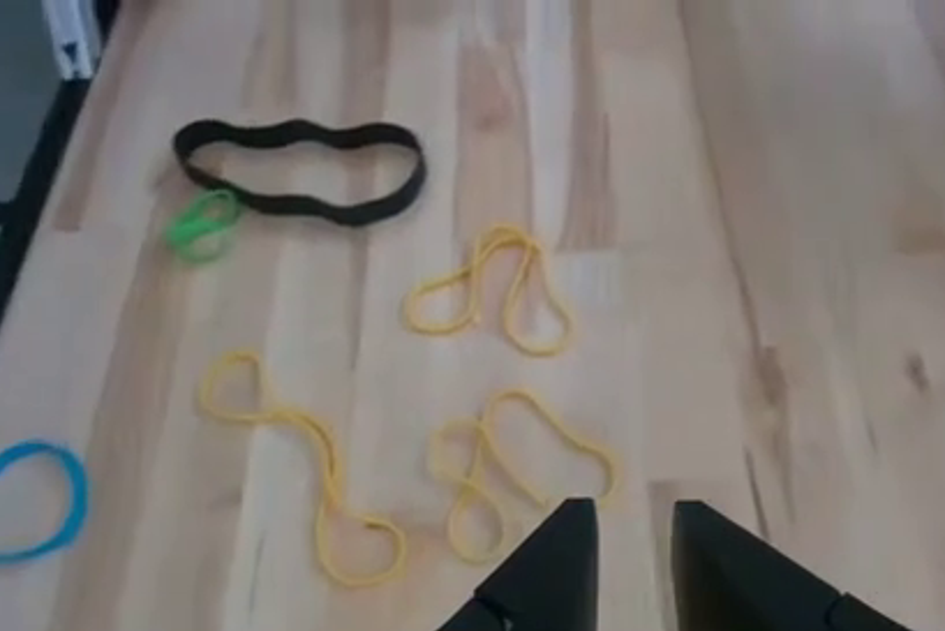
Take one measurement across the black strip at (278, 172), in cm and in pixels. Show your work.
Physical size ≈ 13.8 cm
Endpoints: (182, 170), (422, 177)
Size in pixels = √((422 - 182)² + (177 - 170)²) = 240 px
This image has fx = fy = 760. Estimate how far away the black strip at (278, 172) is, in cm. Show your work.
Depth = focal length × physical size / size in pixels = 760 × 13.8 / 240 = 43.7 cm
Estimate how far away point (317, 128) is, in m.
0.432
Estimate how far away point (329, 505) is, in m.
0.324
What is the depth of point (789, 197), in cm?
39.5
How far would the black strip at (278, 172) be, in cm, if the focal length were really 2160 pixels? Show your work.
Depth = focal length × physical size / size in pixels = 2160 × 13.8 / 240 = 124.2 cm
